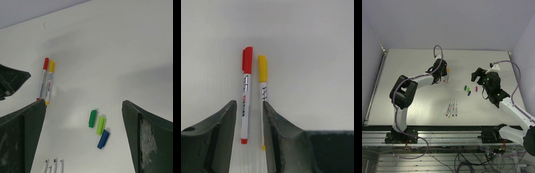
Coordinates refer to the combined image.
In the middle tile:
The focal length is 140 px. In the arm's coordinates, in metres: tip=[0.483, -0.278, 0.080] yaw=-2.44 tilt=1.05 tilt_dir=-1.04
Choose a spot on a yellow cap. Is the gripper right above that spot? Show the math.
Yellow cap: at (263, 77)
Going straight down, the gripper lands at: (245, 106)
Offset right in the image ≈ 0.026 m
Offset up in the image ≈ 0.043 m
Image right, in the arm's axes = (cos(yaw), sin(yaw)) = (cos(-2.44), sin(-2.44)) = (-0.764, -0.645)
Image up, in the arm's axes = (-sin(yaw), cos(yaw)) = (0.645, -0.764)
Move = offset right * image right + offset up * image up = 0.026 * (-0.764, -0.645) + 0.043 * (0.645, -0.764) = (0.008, -0.050) m
Goal = tip + move = (0.483, -0.278) + (0.008, -0.050) = (0.491, -0.328) m
Distance to move = sqrt(0.008^2 + (-0.050)^2) = 0.051 m
Lined up (within 0.02 m)? 0.051 >= 0.02, so no
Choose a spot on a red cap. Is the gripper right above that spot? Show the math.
Red cap: at (247, 60)
Going straight down, the gripper lands at: (245, 106)
Offset right in the image ≈ 0.001 m
Offset up in the image ≈ 0.067 m
Image right, in the arm's axes = (cos(yaw), sin(yaw)) = (cos(-2.44), sin(-2.44)) = (-0.764, -0.645)
Image up, in the arm's axes = (-sin(yaw), cos(yaw)) = (0.645, -0.764)
Move = offset right * image right + offset up * image up = 0.001 * (-0.764, -0.645) + 0.067 * (0.645, -0.764) = (0.042, -0.052) m
Goal = tip + move = (0.483, -0.278) + (0.042, -0.052) = (0.525, -0.330) m
Distance to move = sqrt(0.042^2 + (-0.052)^2) = 0.067 m
Lined up (within 0.02 m)? 0.067 >= 0.02, so no
